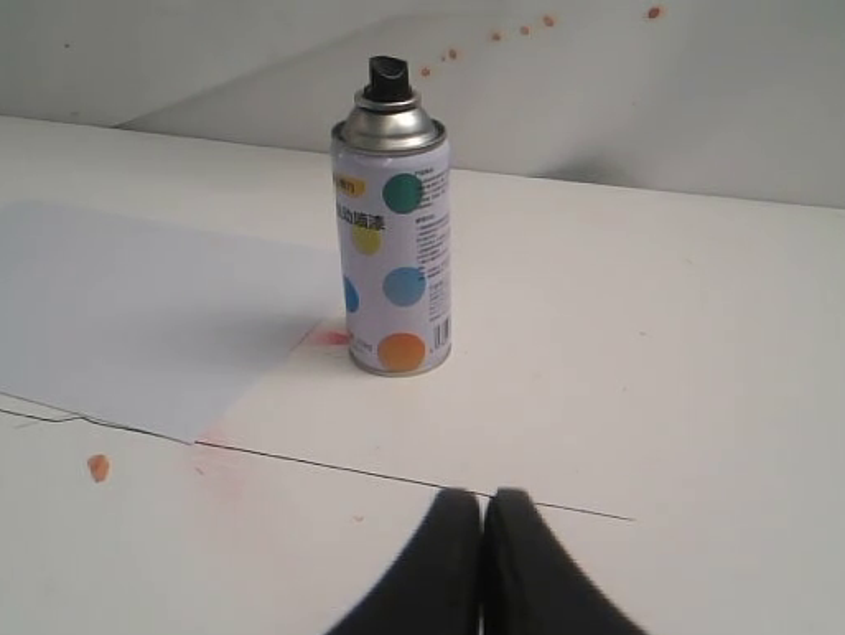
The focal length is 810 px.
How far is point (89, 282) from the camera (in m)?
0.548
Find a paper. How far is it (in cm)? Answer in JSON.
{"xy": [127, 315], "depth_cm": 51.5}
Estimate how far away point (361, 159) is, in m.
0.392
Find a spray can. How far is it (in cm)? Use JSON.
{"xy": [391, 248], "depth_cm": 41.7}
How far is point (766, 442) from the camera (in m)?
0.420
